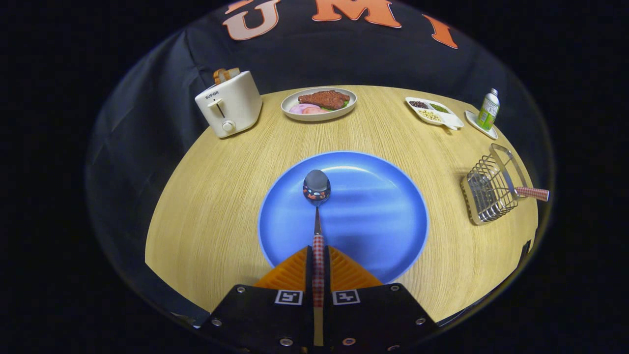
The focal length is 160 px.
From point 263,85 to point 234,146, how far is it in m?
0.52

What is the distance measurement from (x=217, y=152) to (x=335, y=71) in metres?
0.57

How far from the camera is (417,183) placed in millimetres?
211

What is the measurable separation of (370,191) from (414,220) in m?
0.07

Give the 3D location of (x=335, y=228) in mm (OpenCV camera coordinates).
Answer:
(20, 62, 185)

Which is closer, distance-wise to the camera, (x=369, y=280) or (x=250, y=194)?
(x=369, y=280)

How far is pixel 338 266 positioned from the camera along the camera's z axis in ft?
0.33

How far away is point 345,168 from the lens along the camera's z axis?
0.24m

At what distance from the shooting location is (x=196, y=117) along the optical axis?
2.001ft

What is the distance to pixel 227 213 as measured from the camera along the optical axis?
8.70 inches

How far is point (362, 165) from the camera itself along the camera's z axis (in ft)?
0.75

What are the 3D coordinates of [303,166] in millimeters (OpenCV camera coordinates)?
(-21, -28, 228)

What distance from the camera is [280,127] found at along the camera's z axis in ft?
1.16

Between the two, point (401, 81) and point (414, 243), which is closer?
point (414, 243)

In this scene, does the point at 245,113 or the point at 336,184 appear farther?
the point at 245,113

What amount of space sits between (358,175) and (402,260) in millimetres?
144

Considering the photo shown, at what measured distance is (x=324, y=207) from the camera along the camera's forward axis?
204 mm

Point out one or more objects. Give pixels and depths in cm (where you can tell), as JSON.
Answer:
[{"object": "fork", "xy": [533, 193]}, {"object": "blue plate", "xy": [383, 216], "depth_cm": 18.4}, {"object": "small green bottle", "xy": [488, 109]}, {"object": "white divided dish", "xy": [435, 111], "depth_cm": 30.3}, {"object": "cream toaster", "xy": [229, 103], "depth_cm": 28.1}, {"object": "wire cutlery holder", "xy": [489, 189]}]
